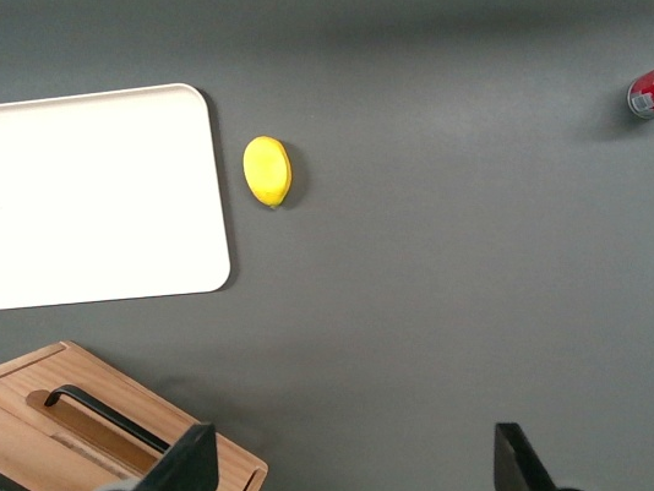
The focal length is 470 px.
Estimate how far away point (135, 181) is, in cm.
61.9
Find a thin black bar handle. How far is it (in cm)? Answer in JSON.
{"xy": [114, 416], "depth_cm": 53.8}
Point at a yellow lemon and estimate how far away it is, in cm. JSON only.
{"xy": [267, 164], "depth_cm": 57.1}
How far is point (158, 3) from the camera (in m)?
0.583
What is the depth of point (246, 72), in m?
0.594
